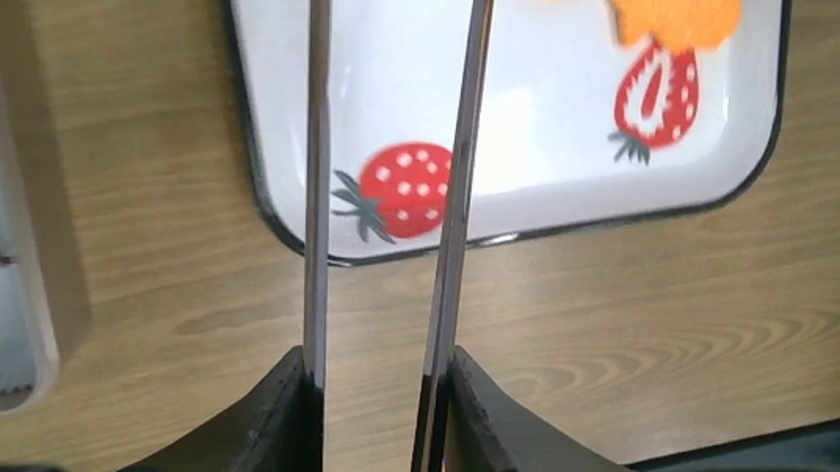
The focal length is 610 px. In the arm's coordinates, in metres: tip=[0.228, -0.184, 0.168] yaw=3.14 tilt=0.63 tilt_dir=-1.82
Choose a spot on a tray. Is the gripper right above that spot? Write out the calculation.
Tray: pixel (555, 173)
Spot straight below the gripper: (326, 239)
Gap right in the picture ≈ 0.118 m
Gap up in the picture ≈ 0.026 m
Picture right, in the arm's axes = (cos(yaw), sin(yaw)) = (cos(3.14), sin(3.14)) = (-1.000, 0.002)
Picture up, in the arm's axes = (-sin(yaw), cos(yaw)) = (-0.002, -1.000)
Move = gap right * picture right + gap up * picture up = 0.118 * (-1.000, 0.002) + 0.026 * (-0.002, -1.000) = (-0.118, -0.026) m
New position = tip + move = (0.228, -0.184) + (-0.118, -0.026) = (0.110, -0.210) m
Distance to move = sqrt((-0.118)^2 + (-0.026)^2) = 0.121 m
Lined up (within 0.02 m)? 0.121 >= 0.02, so no
